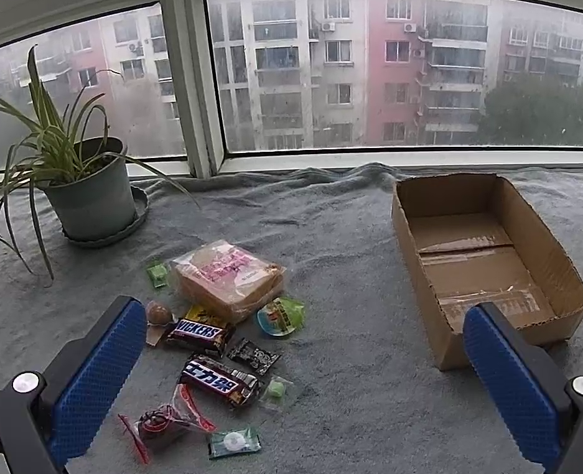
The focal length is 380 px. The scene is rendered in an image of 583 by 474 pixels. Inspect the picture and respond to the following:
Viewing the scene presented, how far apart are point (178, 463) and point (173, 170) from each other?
48.4 centimetres

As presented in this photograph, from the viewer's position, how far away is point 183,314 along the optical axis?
1.352ft

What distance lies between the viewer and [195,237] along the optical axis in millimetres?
518

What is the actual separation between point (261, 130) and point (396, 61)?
0.25 m

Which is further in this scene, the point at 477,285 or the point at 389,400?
the point at 477,285

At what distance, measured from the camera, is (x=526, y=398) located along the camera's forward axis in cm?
7.4

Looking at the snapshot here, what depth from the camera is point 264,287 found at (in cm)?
40.0

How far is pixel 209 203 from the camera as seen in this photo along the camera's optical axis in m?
0.58

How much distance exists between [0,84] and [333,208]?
0.69m

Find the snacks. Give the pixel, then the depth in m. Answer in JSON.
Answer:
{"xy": [218, 329], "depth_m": 0.371}

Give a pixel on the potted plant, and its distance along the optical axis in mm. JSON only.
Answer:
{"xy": [90, 193], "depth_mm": 457}

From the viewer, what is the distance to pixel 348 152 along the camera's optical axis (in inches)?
24.89

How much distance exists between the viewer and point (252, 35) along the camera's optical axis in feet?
1.70

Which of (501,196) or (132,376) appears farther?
(501,196)

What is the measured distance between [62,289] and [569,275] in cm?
61.0

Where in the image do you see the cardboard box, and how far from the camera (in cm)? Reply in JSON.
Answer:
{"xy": [484, 261], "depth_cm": 43.3}

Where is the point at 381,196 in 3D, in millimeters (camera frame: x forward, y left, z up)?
(561, -135, 59)

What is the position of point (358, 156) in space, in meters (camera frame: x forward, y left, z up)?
(0.622, -0.112, 0.133)

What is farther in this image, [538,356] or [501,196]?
[501,196]

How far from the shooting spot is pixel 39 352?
364mm
